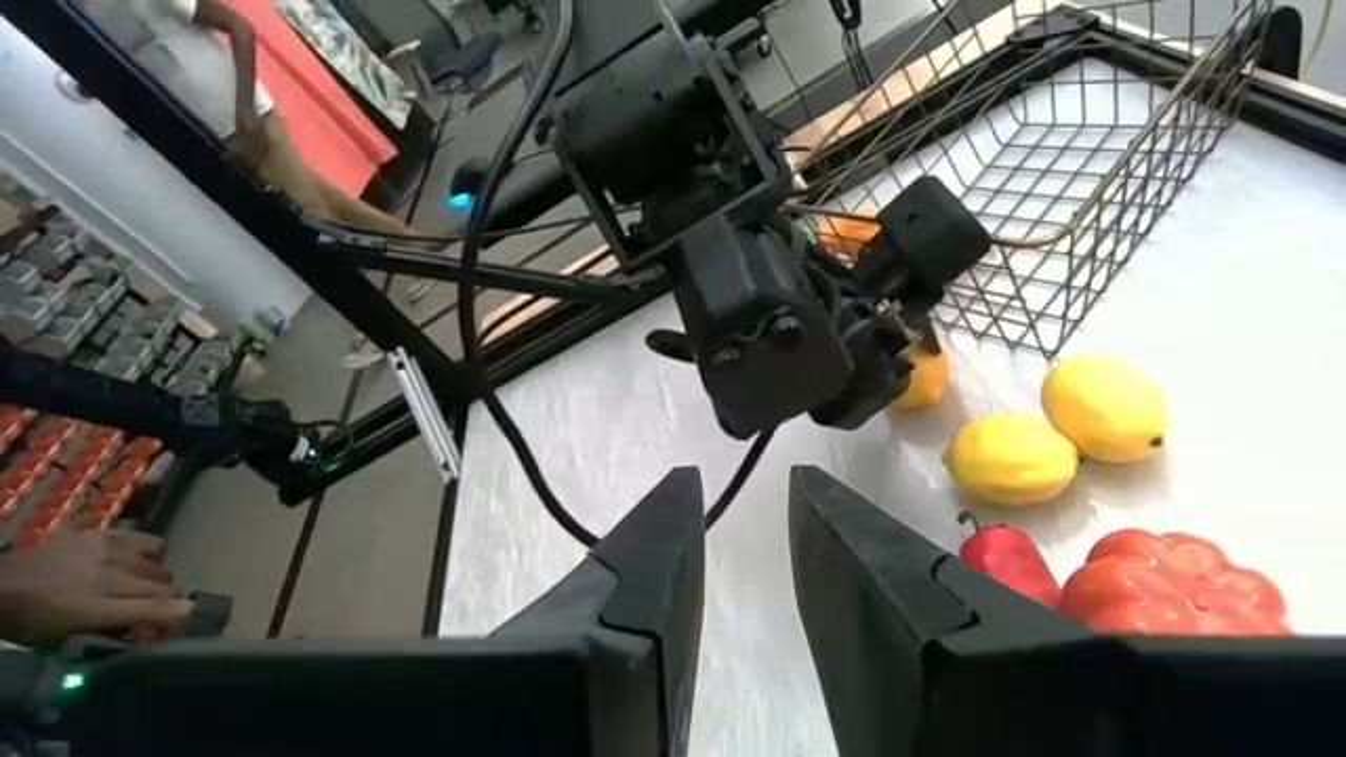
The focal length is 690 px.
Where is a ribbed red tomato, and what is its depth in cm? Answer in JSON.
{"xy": [1157, 585], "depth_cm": 27.4}
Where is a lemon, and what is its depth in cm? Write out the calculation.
Pixel: (1105, 406)
Edges: (1062, 361), (1154, 453)
Size in the image = √((1154 - 1062)² + (453 - 361)²) = 130 px
True size ≈ 6.5 cm
Depth = focal length × true size / size in the image = 690 × 6.5 / 130 = 34.5 cm
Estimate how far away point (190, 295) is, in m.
3.802
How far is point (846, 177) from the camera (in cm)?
70.3
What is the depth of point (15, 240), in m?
3.229
